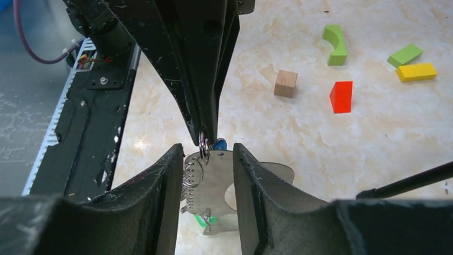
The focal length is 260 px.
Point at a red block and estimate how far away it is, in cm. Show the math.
Location: (340, 96)
Endpoints: (341, 81), (341, 113)
Apparent size = 113 − 81 = 32 px
Actual size ≈ 4.9 cm
Distance = focal length × actual size / apparent size = 260 × 4.9 / 32 = 39.8 cm
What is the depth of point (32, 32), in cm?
57.0
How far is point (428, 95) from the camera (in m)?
0.393
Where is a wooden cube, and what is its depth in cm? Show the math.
Location: (285, 84)
Endpoints: (282, 96), (287, 71)
Apparent size = √((287 − 282)² + (96 − 71)²) = 25 px
Actual size ≈ 4.1 cm
Distance = focal length × actual size / apparent size = 260 × 4.1 / 25 = 42.6 cm
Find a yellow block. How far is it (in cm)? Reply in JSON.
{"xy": [416, 71], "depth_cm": 40.2}
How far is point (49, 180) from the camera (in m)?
0.376
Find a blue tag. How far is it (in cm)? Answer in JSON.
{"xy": [220, 144], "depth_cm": 16.6}
